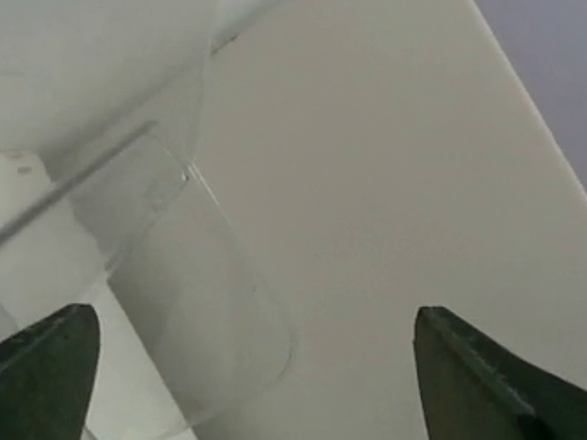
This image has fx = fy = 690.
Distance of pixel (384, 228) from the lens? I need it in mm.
841 mm
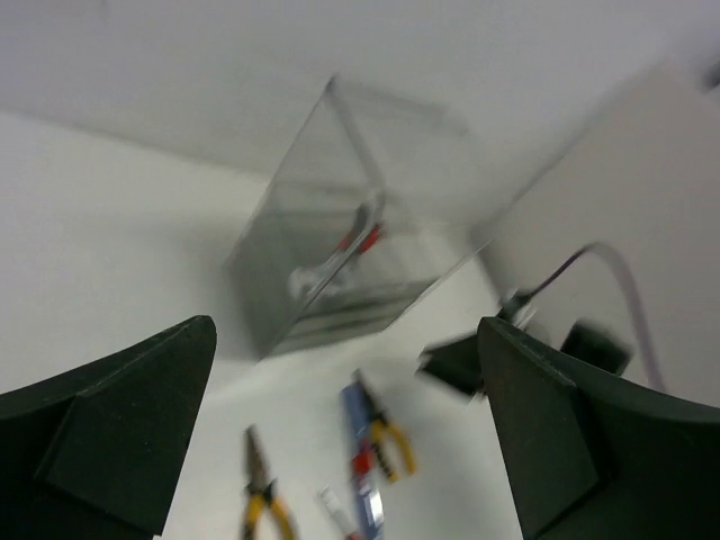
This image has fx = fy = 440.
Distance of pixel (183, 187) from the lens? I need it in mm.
693 mm
